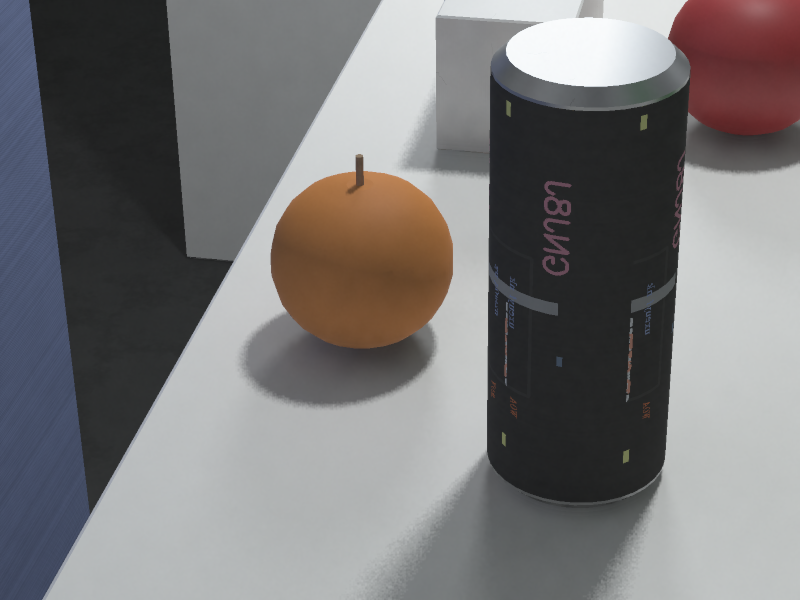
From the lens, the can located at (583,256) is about 52.9 cm away.
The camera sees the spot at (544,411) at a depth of 55.7 cm.
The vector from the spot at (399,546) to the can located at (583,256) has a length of 10.1 cm.
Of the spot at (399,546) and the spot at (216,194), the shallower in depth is the spot at (399,546).
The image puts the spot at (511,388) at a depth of 56.2 cm.
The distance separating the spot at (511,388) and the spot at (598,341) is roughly 3.3 cm.
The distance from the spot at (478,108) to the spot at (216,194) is 141.2 cm.
